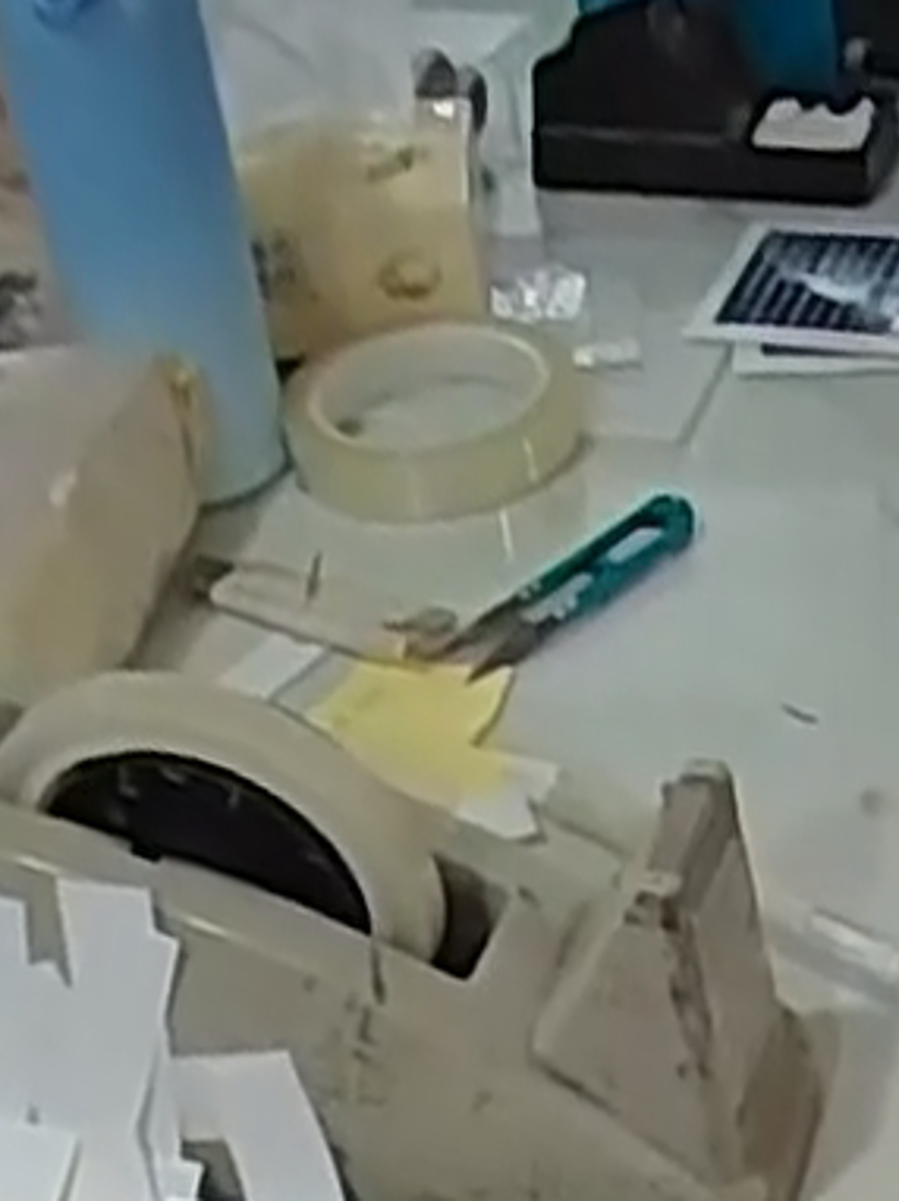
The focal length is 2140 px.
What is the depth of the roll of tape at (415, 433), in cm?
77.1
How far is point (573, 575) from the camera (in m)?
0.679
